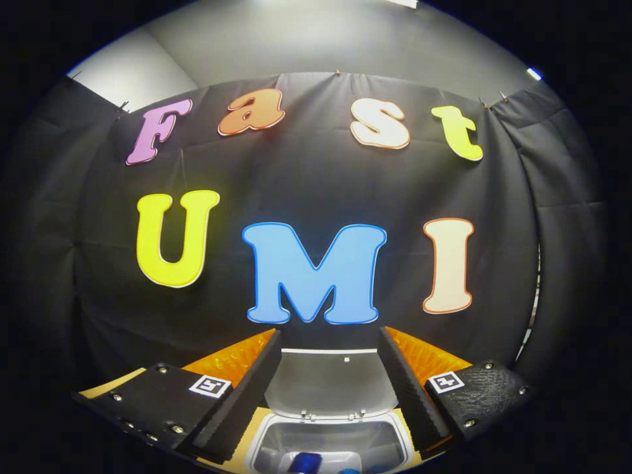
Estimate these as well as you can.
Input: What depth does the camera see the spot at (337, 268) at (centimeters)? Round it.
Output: 48 centimeters
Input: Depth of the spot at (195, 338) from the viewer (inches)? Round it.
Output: 18 inches
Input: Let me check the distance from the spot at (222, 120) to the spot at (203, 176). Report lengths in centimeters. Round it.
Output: 23 centimeters
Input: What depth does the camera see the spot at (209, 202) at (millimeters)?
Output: 493 millimeters
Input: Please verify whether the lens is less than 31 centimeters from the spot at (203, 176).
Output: no
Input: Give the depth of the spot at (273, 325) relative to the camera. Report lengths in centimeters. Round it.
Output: 48 centimeters
